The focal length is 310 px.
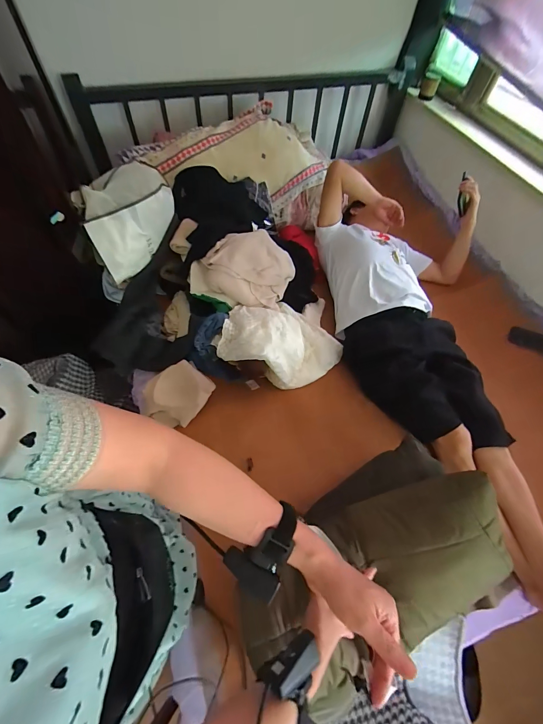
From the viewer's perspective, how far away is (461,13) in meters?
1.460

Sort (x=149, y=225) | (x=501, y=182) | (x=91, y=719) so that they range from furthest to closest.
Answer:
(x=501, y=182), (x=149, y=225), (x=91, y=719)

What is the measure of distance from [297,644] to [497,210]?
1704mm

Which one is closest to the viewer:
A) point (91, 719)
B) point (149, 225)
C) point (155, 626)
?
point (91, 719)

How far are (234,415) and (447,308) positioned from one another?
0.970m

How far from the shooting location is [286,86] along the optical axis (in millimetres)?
1324

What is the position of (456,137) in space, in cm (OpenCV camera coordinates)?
(83.5, -101.2, 139.2)

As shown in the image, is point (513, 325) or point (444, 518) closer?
point (444, 518)

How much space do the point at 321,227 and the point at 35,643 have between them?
4.361 feet

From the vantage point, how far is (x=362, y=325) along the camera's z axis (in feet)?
3.338

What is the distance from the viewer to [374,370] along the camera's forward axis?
38.56 inches

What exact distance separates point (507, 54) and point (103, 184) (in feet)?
4.819

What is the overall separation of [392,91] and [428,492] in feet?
6.591

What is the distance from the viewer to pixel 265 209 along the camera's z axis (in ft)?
4.137

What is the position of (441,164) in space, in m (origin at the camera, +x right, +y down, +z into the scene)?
(0.806, -0.934, 1.464)

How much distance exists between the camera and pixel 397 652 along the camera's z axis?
0.297 m

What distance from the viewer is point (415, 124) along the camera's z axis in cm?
150.0

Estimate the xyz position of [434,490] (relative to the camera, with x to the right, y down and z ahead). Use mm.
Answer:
(292, 230, 554)

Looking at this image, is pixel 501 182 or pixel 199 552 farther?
pixel 501 182

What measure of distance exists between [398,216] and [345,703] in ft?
4.827

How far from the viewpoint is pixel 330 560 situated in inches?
13.04

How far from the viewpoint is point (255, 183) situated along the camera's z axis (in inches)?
47.25

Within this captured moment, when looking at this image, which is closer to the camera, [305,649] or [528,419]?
[305,649]
